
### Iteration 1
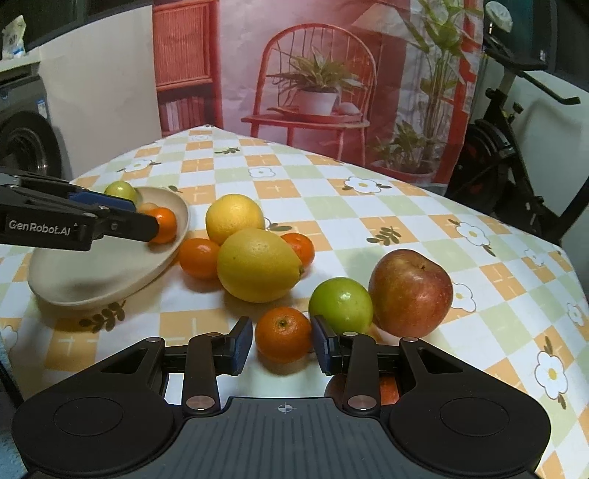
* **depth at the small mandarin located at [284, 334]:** 146 mm

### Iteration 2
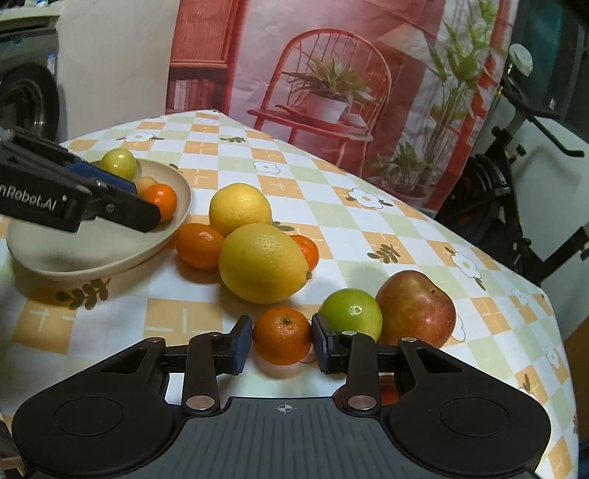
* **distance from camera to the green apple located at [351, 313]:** 165 mm

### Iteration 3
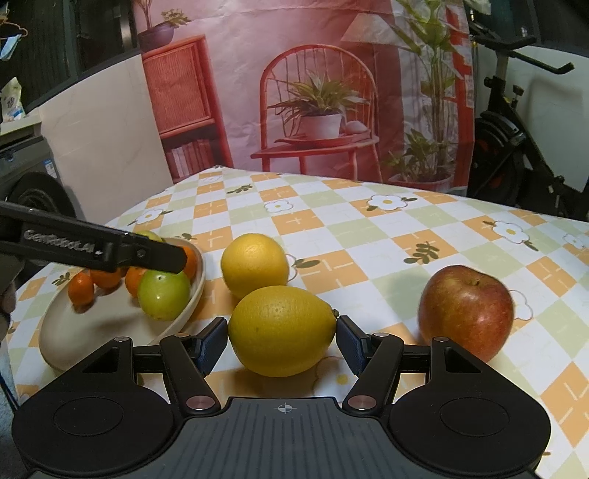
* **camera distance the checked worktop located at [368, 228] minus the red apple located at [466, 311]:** 188 mm
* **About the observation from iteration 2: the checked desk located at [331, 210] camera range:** 343 mm
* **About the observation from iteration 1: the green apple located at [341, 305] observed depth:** 172 mm
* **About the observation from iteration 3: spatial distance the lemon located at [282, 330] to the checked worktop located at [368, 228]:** 222 mm
